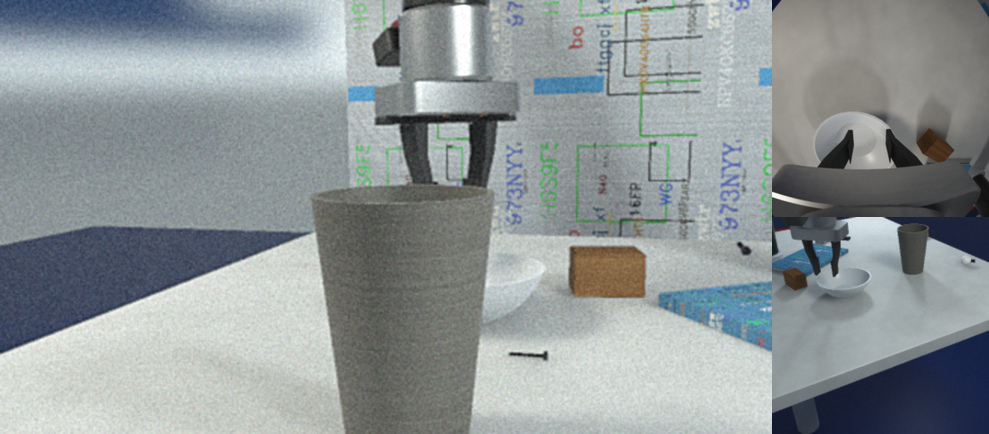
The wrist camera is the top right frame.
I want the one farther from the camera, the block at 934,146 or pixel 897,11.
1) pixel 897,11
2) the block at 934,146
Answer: 2) the block at 934,146
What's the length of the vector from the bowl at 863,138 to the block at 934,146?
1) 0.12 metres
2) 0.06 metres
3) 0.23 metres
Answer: 1) 0.12 metres
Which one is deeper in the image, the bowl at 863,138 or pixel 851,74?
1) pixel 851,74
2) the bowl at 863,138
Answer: 2) the bowl at 863,138
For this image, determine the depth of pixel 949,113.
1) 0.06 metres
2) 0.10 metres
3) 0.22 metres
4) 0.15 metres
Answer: 3) 0.22 metres
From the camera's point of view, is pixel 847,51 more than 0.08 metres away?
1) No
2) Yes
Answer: 2) Yes
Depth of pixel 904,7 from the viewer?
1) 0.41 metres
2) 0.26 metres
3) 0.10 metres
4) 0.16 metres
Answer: 4) 0.16 metres
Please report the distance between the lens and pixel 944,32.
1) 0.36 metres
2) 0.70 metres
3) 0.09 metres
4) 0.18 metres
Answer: 4) 0.18 metres
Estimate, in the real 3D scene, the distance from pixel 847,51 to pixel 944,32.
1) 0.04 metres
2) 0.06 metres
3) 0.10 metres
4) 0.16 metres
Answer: 4) 0.16 metres
